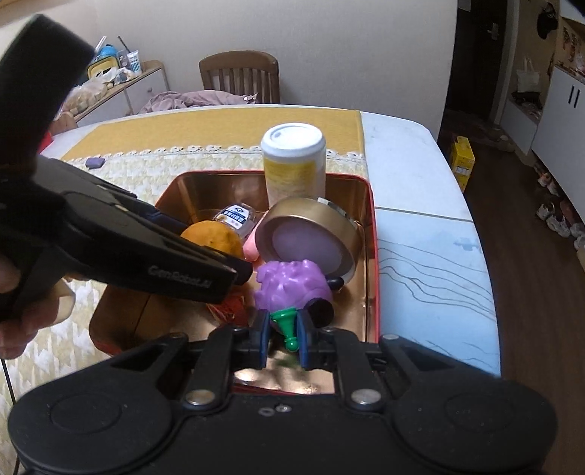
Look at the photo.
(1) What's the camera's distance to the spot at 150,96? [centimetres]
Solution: 103.8 cm.
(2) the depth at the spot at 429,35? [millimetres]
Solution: 810 mm.
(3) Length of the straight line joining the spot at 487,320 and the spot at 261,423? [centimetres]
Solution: 24.5 cm.
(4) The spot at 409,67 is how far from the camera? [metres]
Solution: 0.940 m.
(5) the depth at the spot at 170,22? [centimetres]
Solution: 89.8 cm.
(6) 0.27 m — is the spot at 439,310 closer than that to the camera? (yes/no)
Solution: Yes.
